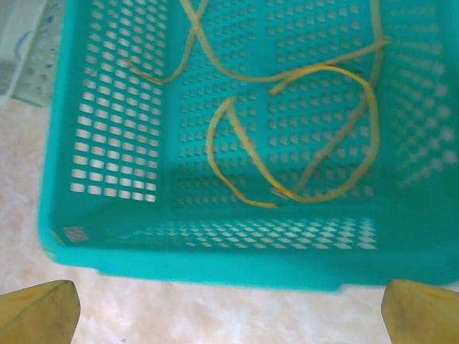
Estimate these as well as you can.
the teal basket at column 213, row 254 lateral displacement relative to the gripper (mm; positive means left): 8
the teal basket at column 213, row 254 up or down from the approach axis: down
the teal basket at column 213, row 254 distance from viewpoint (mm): 154
